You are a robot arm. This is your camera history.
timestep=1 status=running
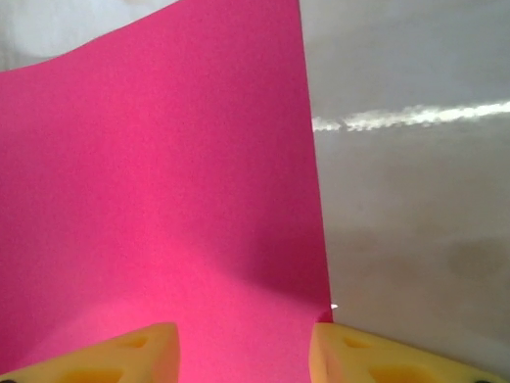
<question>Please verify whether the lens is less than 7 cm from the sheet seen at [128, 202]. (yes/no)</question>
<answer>no</answer>
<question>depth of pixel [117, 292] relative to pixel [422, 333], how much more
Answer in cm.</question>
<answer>approx. 5.8 cm</answer>
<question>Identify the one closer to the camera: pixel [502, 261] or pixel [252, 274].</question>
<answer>pixel [502, 261]</answer>
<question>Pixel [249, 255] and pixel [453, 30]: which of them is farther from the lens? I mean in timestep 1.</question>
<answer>pixel [249, 255]</answer>
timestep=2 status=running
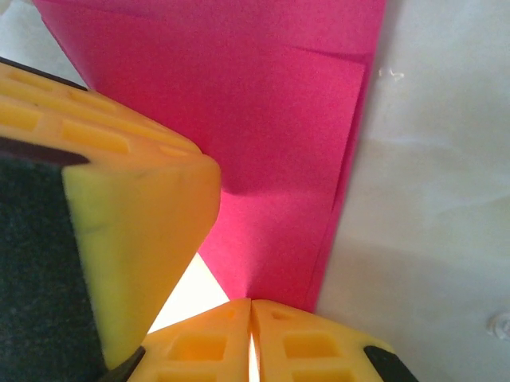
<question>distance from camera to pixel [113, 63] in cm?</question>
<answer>approx. 7.5 cm</answer>
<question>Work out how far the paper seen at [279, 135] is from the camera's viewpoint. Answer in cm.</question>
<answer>approx. 6.6 cm</answer>
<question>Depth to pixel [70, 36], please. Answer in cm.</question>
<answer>approx. 7.7 cm</answer>
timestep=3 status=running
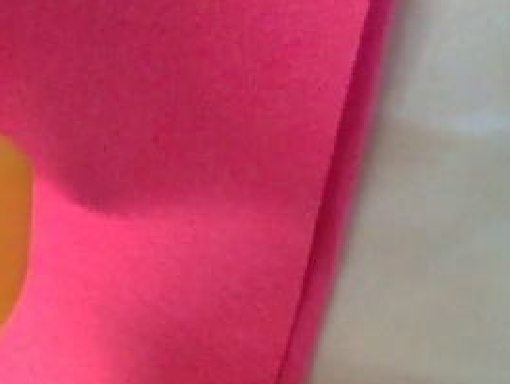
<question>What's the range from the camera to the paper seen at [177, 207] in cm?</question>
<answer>approx. 7.0 cm</answer>
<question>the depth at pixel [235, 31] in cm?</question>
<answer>approx. 6.2 cm</answer>
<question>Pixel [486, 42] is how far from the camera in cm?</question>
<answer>approx. 5.8 cm</answer>
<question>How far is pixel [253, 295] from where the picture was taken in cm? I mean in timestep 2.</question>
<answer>approx. 8.8 cm</answer>
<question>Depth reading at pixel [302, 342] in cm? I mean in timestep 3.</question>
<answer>approx. 7.1 cm</answer>
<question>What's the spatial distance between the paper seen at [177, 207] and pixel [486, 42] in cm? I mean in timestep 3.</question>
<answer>approx. 2.9 cm</answer>
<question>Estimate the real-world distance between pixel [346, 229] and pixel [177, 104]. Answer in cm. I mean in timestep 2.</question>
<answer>approx. 4.8 cm</answer>
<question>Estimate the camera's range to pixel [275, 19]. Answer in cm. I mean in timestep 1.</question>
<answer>approx. 7.7 cm</answer>
